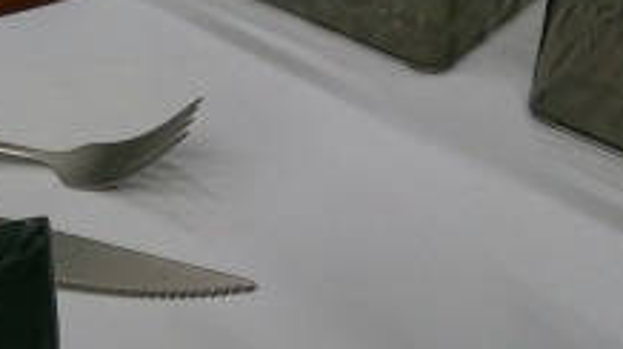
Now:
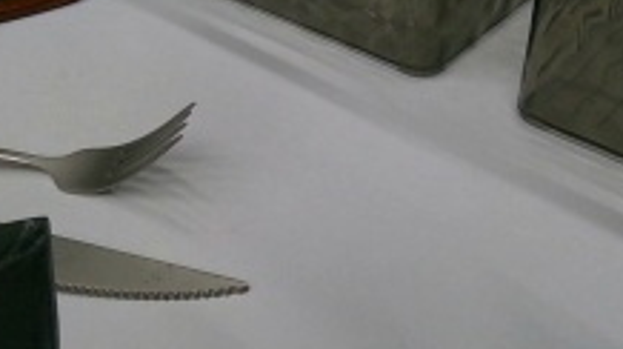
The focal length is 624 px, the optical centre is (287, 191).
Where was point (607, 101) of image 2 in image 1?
[620, 99]
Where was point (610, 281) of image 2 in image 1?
[622, 283]
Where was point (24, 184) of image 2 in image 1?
[28, 179]
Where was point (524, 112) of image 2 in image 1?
[535, 110]
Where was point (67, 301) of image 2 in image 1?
[70, 300]
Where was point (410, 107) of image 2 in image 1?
[418, 103]
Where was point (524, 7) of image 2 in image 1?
[536, 2]
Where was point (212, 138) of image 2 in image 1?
[219, 134]
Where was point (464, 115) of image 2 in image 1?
[473, 113]
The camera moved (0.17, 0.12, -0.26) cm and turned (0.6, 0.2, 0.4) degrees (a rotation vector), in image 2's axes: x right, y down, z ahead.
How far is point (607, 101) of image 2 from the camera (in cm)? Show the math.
Same point in image 1: (620, 99)
Lens distortion: small
With the camera's turn undone = (620, 99) rotated by (-0.6, -0.2, -0.4) degrees = (616, 104)
Parallax in x = 616 − 607 = 9 px, too small to triangulate
Depth ≈ 19.4 cm
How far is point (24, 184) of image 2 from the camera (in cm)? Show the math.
Same point in image 1: (28, 179)
Lens distortion: small
With the camera's turn undone = (28, 179) rotated by (-0.6, -0.2, -0.4) degrees = (25, 187)
Parallax in y = 187 − 184 = 3 px, too small to triangulate
Depth ≈ 22.3 cm
